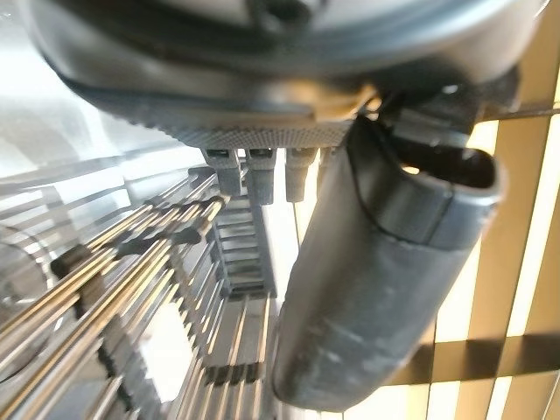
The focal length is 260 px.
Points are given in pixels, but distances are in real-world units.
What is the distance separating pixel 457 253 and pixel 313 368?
1.74 inches

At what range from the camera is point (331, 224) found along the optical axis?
5.7 cm

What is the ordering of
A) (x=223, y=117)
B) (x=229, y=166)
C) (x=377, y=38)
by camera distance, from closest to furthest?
(x=377, y=38), (x=223, y=117), (x=229, y=166)

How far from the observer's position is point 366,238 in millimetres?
51

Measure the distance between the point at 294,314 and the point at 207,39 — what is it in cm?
6.0

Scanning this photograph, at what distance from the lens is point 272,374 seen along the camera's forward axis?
81 mm

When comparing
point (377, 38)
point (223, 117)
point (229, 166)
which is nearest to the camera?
point (377, 38)

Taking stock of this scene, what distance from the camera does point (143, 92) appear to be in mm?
52

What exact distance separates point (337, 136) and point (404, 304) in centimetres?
4.6

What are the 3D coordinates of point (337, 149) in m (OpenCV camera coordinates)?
(0.011, -0.017, 0.063)

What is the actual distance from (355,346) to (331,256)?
0.02 metres

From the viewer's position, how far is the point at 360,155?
52 millimetres

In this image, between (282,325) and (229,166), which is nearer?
(282,325)

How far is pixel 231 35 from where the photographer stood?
0.04 metres

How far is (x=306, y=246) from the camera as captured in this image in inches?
2.57

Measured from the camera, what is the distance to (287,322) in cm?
7.1

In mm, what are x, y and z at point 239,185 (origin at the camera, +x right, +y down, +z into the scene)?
(-30, -20, 148)

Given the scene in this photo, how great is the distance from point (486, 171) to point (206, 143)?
0.07 meters

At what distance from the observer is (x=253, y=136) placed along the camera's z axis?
75 mm

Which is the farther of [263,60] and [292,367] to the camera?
[292,367]

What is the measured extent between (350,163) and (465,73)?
0.02 meters

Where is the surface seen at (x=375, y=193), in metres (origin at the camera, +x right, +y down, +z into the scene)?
(0.015, -0.005, 0.048)

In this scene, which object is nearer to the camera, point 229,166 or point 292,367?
point 292,367
